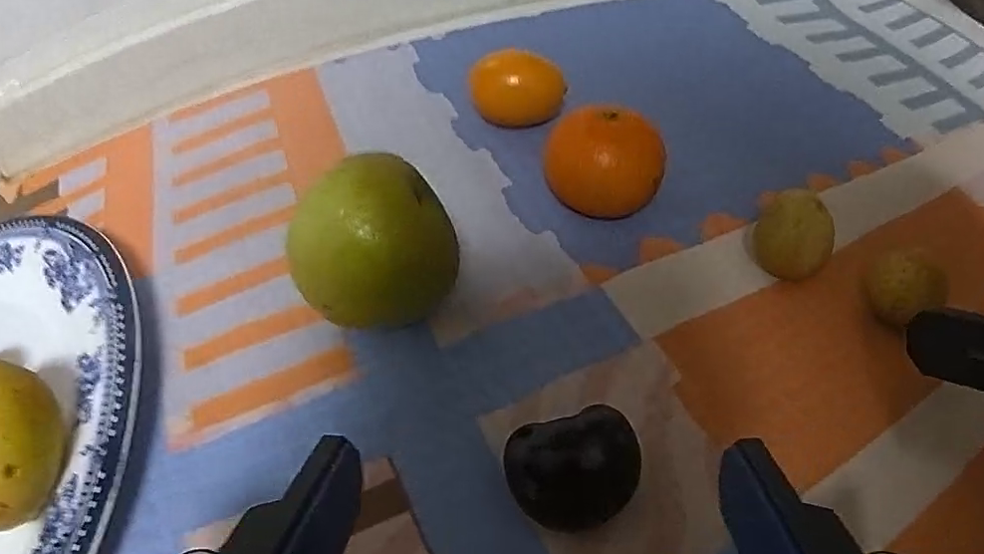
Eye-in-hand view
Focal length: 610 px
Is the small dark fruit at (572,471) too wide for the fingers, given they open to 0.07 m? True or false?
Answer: False
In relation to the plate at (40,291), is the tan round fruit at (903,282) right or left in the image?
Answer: Right
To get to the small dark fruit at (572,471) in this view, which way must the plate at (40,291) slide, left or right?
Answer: Right
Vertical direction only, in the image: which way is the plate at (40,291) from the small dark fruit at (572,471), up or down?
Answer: Up
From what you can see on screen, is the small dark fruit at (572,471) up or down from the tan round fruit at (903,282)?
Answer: Down
